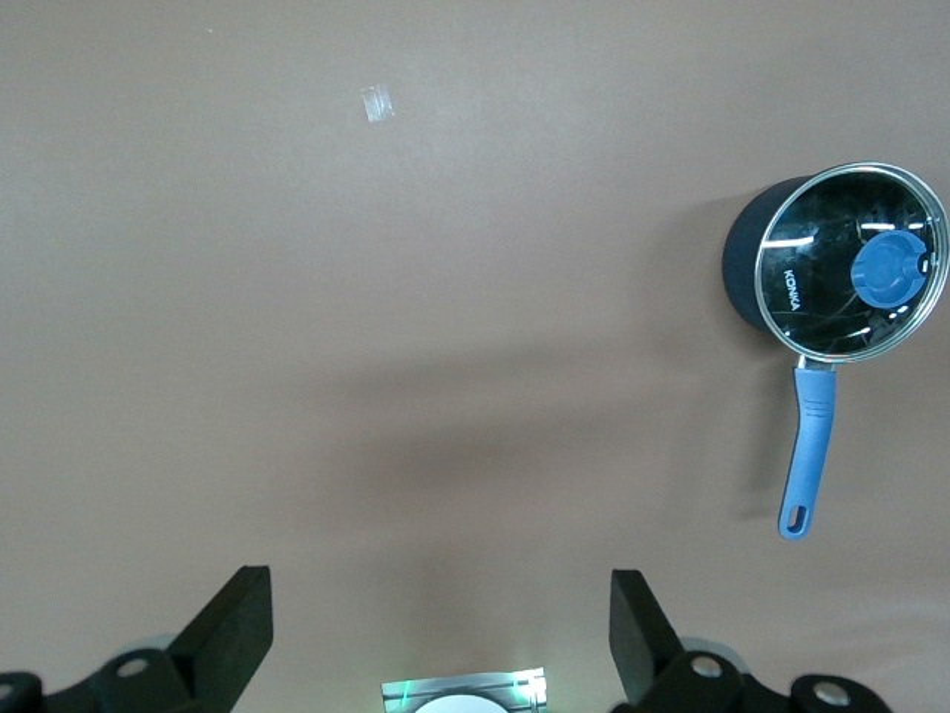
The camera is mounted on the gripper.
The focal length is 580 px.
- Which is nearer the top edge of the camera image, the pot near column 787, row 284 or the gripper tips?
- the pot near column 787, row 284
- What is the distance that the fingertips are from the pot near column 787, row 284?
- 449 millimeters
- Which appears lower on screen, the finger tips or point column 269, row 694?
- point column 269, row 694
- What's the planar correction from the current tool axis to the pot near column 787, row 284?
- 275 millimeters to the right, 101 millimeters up
